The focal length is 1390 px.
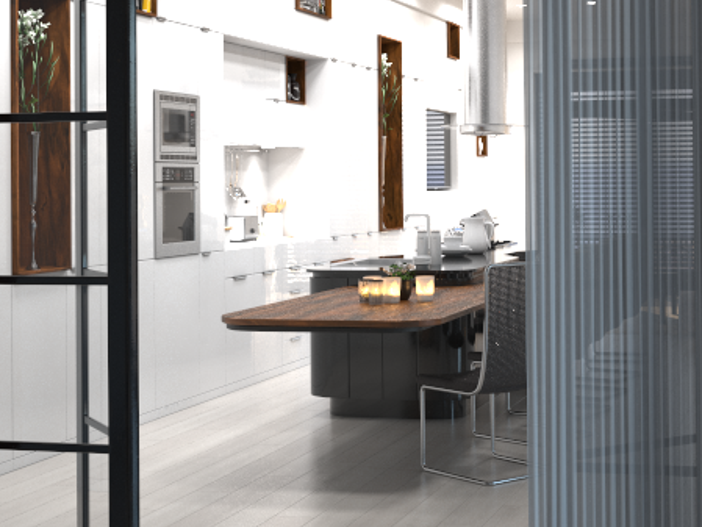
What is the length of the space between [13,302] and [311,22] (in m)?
6.57

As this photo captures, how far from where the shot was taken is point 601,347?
3.66 metres

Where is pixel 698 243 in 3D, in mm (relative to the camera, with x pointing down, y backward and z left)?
(-51, -3579, -911)

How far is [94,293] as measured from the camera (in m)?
4.46

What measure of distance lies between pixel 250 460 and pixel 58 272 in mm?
2869

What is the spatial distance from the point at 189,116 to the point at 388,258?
1.58 meters

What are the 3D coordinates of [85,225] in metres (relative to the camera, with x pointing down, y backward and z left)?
(-0.12, -4.46, 0.82)

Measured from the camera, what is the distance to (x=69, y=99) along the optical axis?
4.45 m

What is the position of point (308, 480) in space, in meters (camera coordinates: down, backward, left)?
(1.01, -6.65, 0.19)

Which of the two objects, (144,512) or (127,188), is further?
(144,512)

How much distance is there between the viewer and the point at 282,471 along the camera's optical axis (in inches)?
271

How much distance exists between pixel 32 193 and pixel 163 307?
4065 mm

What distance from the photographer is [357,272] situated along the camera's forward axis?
8141mm

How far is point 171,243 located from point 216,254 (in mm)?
659

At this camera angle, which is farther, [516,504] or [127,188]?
[516,504]

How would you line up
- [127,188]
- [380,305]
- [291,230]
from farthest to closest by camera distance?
[291,230] > [380,305] > [127,188]

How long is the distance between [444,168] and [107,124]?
10.5 m

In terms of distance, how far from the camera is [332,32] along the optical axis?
11.2 m

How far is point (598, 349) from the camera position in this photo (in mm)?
3690

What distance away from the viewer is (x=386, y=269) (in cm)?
707

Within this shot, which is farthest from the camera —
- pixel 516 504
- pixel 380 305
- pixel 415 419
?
pixel 415 419

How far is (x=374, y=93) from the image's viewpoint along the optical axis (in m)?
12.2
